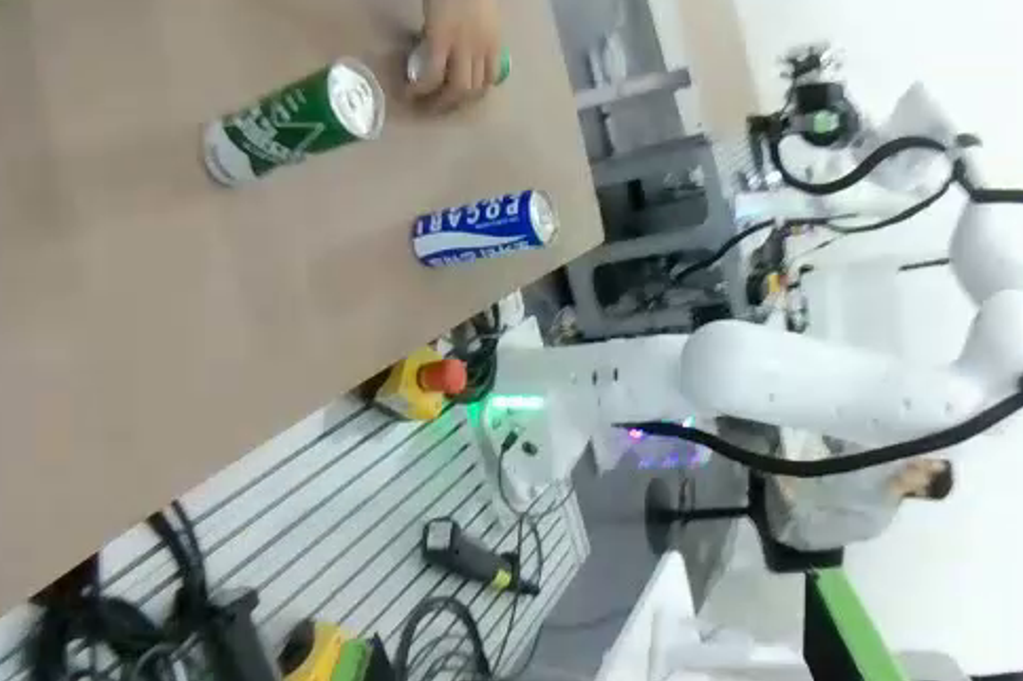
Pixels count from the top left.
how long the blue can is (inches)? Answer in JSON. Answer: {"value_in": 5.4}
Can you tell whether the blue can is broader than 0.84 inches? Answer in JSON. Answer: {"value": true}
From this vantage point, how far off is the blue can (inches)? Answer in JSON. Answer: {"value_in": 26.5}
